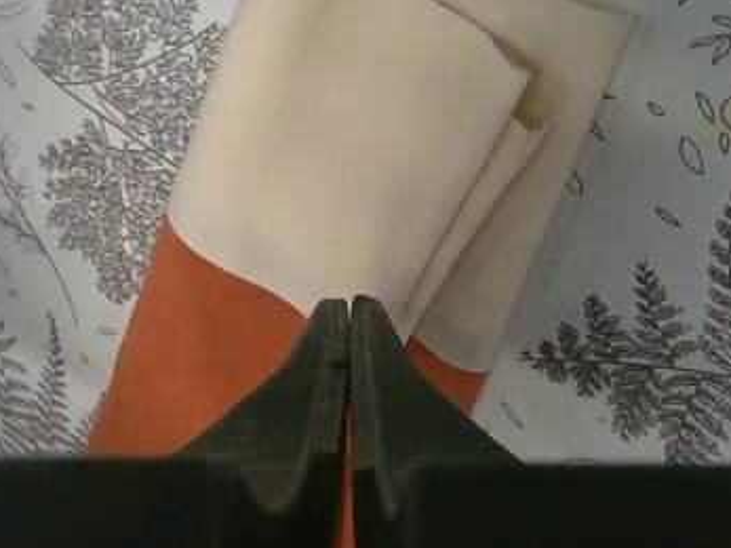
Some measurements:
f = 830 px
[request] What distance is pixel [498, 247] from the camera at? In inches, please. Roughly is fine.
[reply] 6
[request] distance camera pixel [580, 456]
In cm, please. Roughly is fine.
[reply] 17
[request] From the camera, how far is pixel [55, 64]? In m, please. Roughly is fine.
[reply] 0.21
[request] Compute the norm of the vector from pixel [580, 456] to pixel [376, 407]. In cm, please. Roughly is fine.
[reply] 9
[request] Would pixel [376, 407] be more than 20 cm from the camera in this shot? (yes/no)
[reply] no
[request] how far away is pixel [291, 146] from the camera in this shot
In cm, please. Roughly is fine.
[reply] 17
